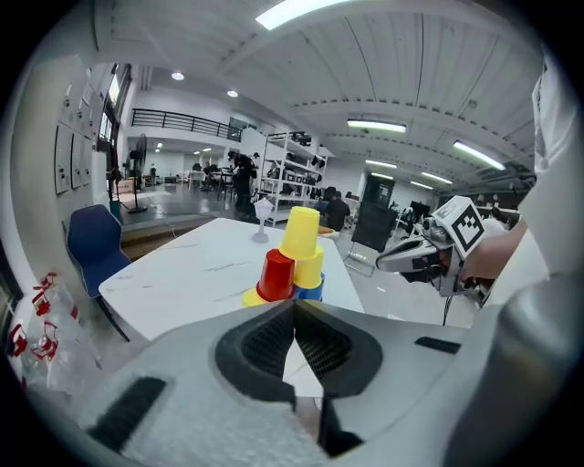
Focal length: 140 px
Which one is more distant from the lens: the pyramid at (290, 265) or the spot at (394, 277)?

Comparing the spot at (394, 277) and the pyramid at (290, 265), the more distant object is the spot at (394, 277).

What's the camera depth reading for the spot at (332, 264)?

The spot at (332, 264) has a depth from the camera of 53.1 centimeters.

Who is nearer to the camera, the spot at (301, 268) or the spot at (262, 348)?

Comparing the spot at (301, 268) and the spot at (262, 348), the smaller distance from the camera belongs to the spot at (262, 348).

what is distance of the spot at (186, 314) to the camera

From the look of it, the spot at (186, 314) is 22.5 centimeters from the camera.

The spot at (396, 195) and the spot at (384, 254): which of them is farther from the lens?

Out of the spot at (396, 195) and the spot at (384, 254), the one further from the camera is the spot at (396, 195).

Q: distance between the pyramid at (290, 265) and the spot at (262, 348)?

A string stretched from the pyramid at (290, 265) to the spot at (262, 348) would measure 15.6 centimeters.

